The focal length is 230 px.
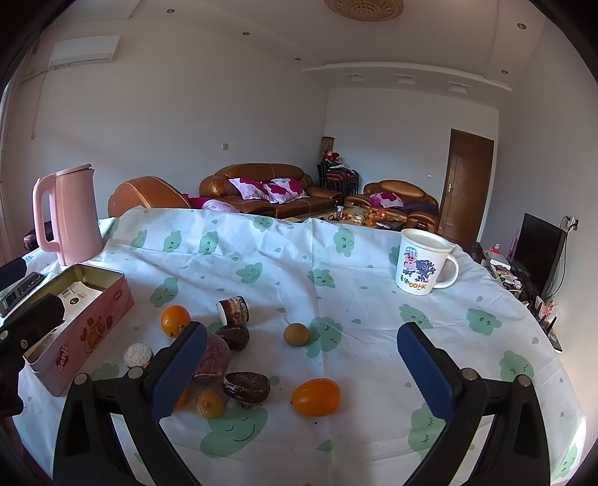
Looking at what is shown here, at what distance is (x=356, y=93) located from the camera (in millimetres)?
3755

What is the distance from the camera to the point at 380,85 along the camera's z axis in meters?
3.335

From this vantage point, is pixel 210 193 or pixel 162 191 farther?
pixel 210 193

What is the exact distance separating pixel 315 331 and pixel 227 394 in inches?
5.16

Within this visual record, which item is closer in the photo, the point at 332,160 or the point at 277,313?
the point at 277,313

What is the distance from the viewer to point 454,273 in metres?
0.340

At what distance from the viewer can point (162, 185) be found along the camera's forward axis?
1258 mm

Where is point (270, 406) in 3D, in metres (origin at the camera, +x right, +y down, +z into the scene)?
(-0.027, 0.130, 0.169)

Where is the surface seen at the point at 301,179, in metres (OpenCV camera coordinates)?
(-0.005, -1.304, 3.695)

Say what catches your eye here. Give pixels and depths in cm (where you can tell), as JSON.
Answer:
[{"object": "purple fruit", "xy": [214, 356], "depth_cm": 16.6}, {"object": "small orange kumquat", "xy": [316, 397], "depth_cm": 15.7}, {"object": "white mug", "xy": [424, 261], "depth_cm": 33.7}, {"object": "pink tin box", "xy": [78, 325]}, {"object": "brownish round fruit", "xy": [295, 334], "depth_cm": 24.0}]

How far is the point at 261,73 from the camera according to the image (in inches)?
103.67

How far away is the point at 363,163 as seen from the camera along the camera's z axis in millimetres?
4136

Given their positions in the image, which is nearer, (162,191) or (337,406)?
(337,406)

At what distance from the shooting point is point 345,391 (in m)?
0.188

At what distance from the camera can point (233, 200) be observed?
2275 millimetres

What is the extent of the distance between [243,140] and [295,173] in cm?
106.6

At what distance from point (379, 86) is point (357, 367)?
4947 millimetres

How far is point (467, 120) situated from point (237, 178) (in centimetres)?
407.7
